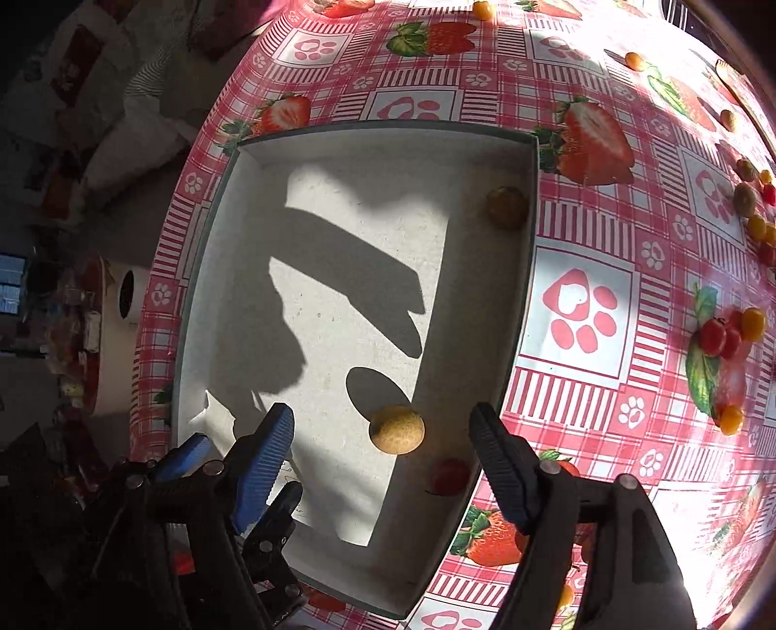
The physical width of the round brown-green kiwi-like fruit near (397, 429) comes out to 0.028 m.
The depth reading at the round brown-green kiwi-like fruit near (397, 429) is 0.141 m.
